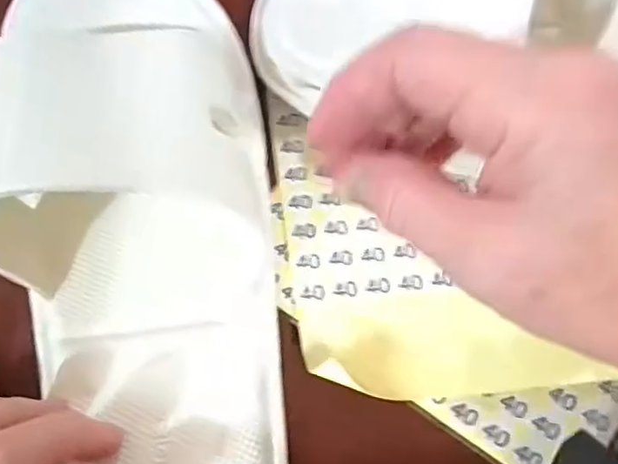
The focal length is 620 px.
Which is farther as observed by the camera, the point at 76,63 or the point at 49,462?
the point at 76,63

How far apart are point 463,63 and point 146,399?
16.1cm

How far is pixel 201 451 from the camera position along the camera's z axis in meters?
0.225

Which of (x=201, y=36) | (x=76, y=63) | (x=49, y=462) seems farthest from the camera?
(x=201, y=36)

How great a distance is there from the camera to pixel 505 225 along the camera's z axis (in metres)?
0.159

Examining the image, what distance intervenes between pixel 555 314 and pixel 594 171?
0.115 ft

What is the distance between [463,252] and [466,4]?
0.138 m

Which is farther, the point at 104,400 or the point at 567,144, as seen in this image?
the point at 104,400

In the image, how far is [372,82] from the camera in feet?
0.579

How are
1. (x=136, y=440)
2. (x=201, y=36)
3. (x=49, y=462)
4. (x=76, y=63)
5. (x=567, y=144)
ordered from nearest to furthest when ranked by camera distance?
(x=567, y=144)
(x=49, y=462)
(x=136, y=440)
(x=76, y=63)
(x=201, y=36)

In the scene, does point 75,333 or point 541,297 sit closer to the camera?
point 541,297

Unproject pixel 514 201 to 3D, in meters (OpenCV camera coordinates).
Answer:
(0.049, -0.007, 0.158)

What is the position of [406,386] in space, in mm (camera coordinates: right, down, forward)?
(38, 63, 250)

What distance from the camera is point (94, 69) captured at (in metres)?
0.249

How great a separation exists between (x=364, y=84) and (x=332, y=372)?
0.108 metres

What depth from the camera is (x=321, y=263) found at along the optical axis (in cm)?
26.7

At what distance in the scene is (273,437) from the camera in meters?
0.231

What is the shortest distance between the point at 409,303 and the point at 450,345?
0.023 meters

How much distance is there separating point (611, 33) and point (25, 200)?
9.24 inches

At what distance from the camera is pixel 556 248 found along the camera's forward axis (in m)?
0.153

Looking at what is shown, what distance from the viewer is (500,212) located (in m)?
0.161

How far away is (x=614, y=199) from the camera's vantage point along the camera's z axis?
0.482ft

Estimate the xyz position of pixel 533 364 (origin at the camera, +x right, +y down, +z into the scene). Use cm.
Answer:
(9.0, 5.4, 25.8)
